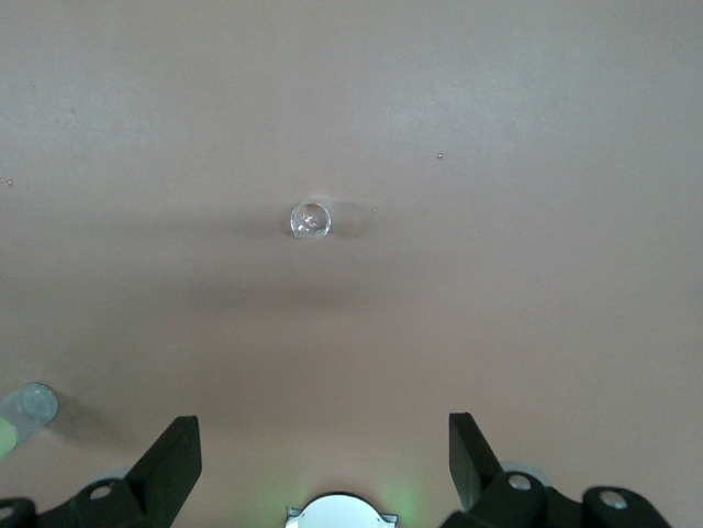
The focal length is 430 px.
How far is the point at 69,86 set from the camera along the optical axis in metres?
0.572

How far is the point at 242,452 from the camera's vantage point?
0.700 metres

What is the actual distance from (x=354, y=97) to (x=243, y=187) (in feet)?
0.634

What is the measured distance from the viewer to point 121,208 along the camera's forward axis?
0.609 m

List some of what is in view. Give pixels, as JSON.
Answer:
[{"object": "small glass", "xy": [312, 221]}]

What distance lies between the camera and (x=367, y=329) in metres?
0.631

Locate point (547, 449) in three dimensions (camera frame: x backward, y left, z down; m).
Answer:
(-0.662, -0.304, 0.288)

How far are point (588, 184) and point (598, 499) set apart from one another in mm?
552

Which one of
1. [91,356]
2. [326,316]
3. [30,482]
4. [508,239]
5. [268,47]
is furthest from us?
[30,482]

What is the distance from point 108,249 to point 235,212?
0.205m

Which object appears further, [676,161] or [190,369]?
[190,369]

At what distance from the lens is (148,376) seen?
675mm

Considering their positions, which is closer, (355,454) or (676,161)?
(676,161)

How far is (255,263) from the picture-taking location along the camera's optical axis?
617 mm

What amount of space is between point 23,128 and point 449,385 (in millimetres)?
717

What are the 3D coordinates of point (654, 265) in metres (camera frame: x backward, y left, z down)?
(-0.581, -0.414, 0.000)

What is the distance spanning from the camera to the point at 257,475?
0.709 m

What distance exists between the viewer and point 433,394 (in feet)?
2.136
